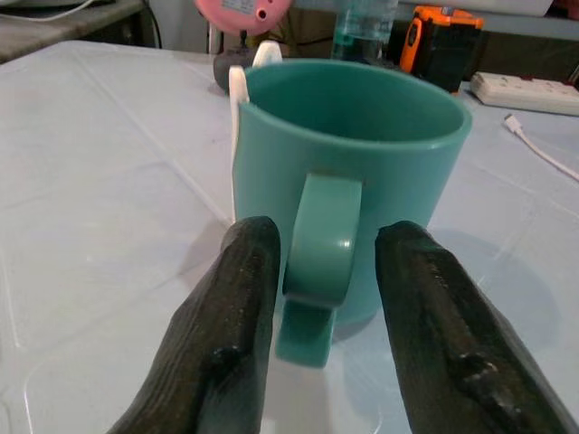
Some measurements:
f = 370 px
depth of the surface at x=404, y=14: 17.6 in
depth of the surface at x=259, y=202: 4.8 in
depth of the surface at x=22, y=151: 9.8 in
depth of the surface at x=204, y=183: 9.4 in
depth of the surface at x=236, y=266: 2.8 in
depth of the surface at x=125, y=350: 5.6 in
